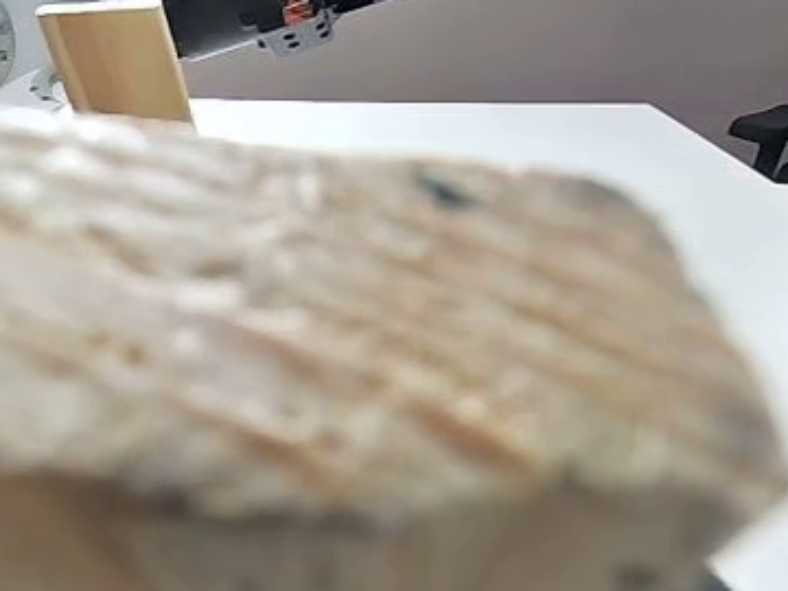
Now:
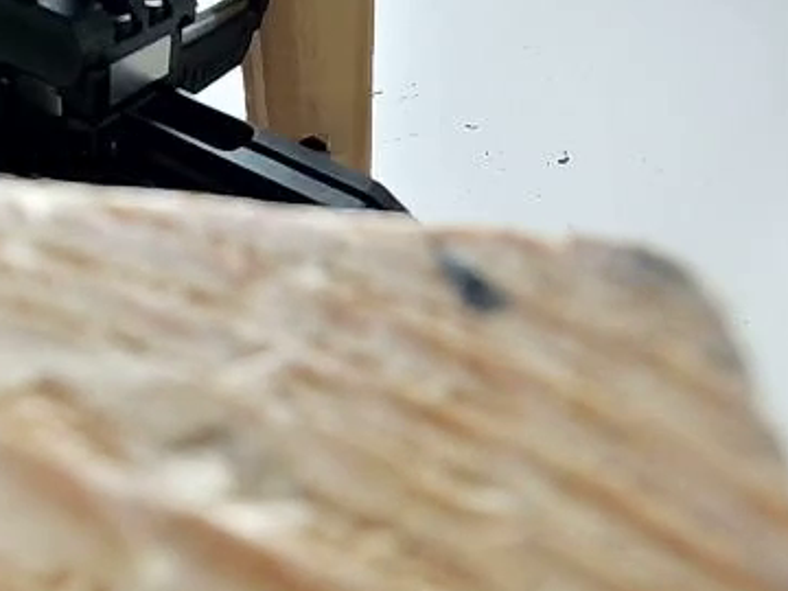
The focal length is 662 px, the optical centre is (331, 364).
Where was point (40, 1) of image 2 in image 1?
hidden
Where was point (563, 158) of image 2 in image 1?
hidden
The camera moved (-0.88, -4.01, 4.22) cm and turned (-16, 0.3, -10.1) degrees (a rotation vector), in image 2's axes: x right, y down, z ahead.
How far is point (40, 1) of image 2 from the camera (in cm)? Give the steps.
In image 1: hidden, so can't triangulate
Estimated depth: about 10.8 cm
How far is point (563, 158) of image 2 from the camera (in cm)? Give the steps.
In image 1: hidden, so can't triangulate
Estimated depth: about 43.7 cm
